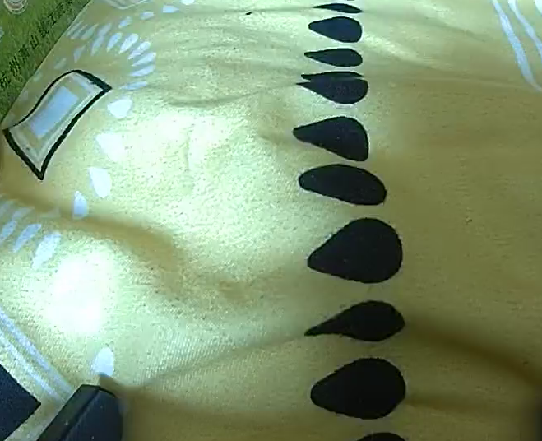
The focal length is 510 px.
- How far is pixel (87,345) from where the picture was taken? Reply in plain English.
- Pixel (87,345) sits 4.0 in from the camera.
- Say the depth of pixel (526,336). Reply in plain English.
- Pixel (526,336) appears at a camera distance of 3.5 in.
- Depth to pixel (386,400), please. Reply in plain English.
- The distance from the camera to pixel (386,400) is 3.4 in.
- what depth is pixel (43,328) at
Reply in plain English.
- Seen from the camera, pixel (43,328) lies at a depth of 4.2 in.
